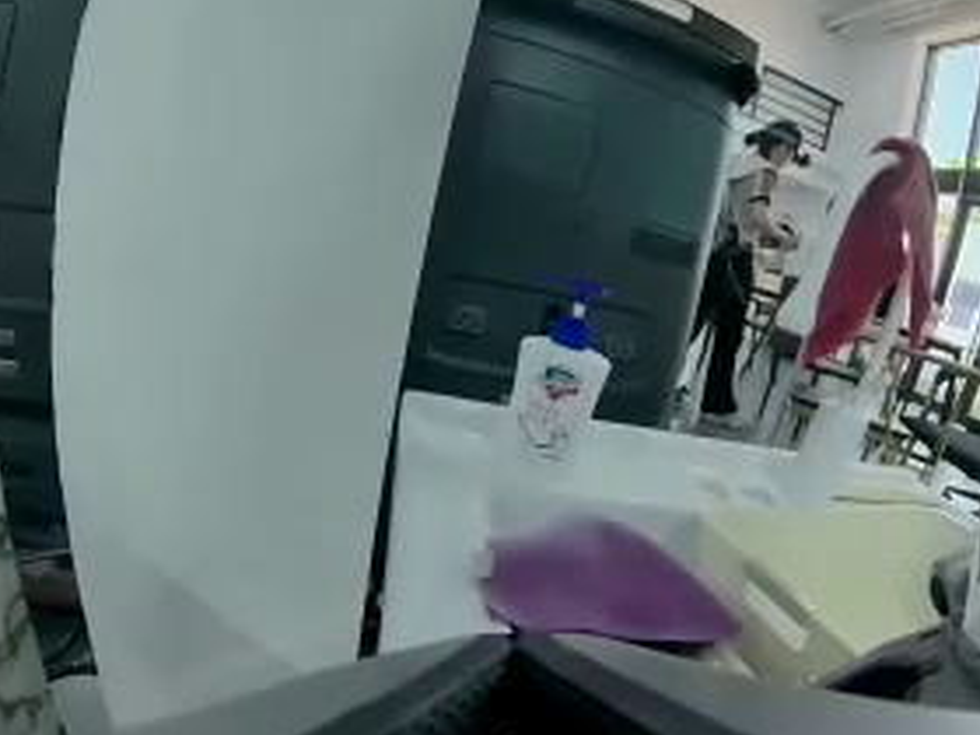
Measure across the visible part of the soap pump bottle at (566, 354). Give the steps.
Actual size ≈ 15.3 cm
Edge pixels: (531, 462), (589, 286)
Size in pixels = √((589 - 531)² + (462 - 286)²) = 185 px
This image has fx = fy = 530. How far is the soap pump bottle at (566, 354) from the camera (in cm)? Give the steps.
Depth = focal length · actual size / size in pixels = 530 · 15.3 / 185 = 43.8 cm
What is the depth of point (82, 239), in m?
0.241
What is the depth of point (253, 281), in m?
0.263
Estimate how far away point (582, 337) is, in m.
0.425
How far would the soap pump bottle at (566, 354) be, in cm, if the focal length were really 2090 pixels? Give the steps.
Depth = focal length · actual size / size in pixels = 2090 · 15.3 / 185 = 172.8 cm
